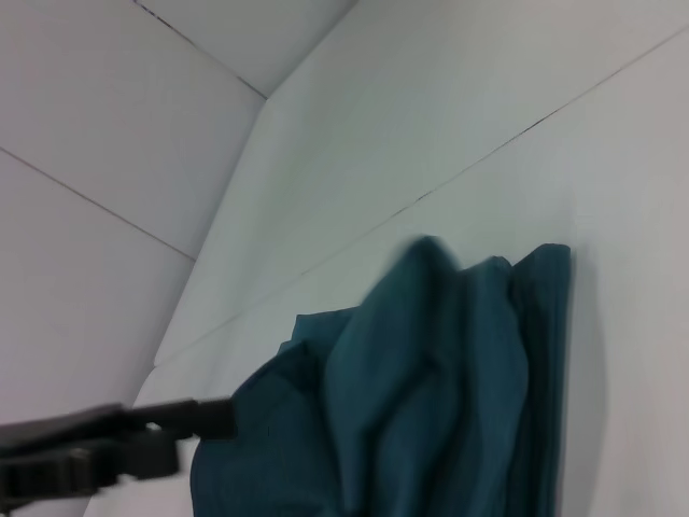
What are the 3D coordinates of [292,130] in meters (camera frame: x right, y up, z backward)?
(-0.089, 0.200, -0.998)

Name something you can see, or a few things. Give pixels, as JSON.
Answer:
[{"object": "black bar", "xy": [109, 442]}]

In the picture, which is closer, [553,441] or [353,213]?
[553,441]

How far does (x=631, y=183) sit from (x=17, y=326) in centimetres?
83.2

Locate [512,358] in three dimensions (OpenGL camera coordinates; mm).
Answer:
(79, -47, -321)

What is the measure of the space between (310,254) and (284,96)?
22.98 inches

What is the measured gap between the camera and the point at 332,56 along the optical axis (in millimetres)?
1030

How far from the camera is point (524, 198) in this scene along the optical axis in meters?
0.40

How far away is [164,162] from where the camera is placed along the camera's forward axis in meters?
1.11

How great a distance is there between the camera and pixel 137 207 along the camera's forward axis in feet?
3.47

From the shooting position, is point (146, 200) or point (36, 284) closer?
point (36, 284)

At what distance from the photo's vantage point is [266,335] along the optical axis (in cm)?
64.4

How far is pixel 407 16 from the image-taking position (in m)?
0.81

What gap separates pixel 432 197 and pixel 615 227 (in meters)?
0.19

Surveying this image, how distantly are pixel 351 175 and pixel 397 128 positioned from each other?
0.07m

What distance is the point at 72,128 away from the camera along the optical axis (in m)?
1.03

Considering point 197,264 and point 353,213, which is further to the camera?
point 197,264

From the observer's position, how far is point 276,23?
1.14m
